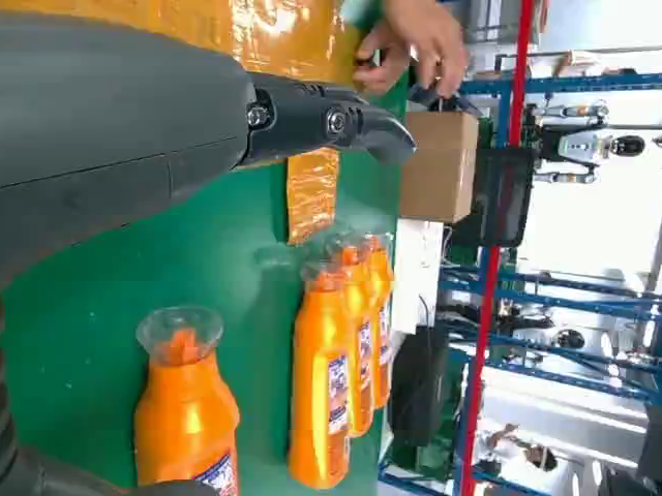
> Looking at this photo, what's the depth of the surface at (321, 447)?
19.8 inches
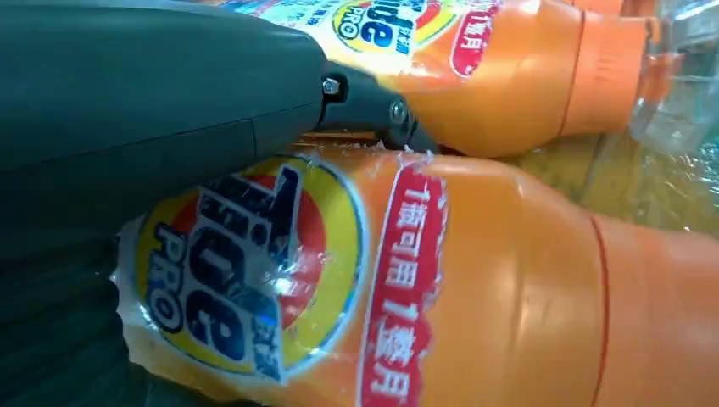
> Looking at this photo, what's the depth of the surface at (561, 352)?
3.1 inches
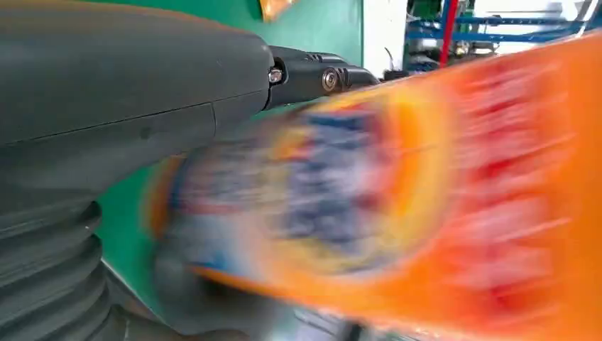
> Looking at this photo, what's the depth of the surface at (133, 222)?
12.1 inches
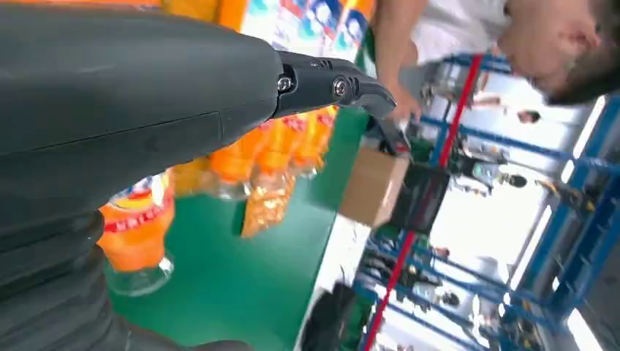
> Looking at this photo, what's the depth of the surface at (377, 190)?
32.2 inches
